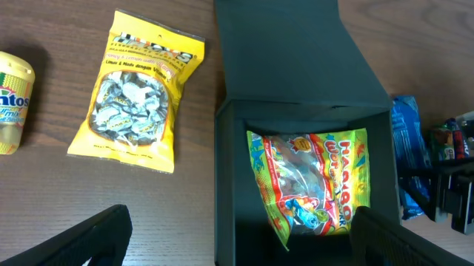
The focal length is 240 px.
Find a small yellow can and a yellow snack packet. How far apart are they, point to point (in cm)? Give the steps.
Small yellow can: at (17, 74), depth ≈ 22.1 cm
Yellow snack packet: at (153, 55), depth ≈ 26.0 cm
Gap in the image plane ≈ 11.7 cm
Depth gap = 26.0 − 22.1 = 3.9 cm
Total distance = √(gap in the image plane² + depth gap²) = √(11.7² + 3.9²) = 12.3 cm
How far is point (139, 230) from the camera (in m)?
0.269
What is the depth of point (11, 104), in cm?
21.7
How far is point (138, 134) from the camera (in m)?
0.254
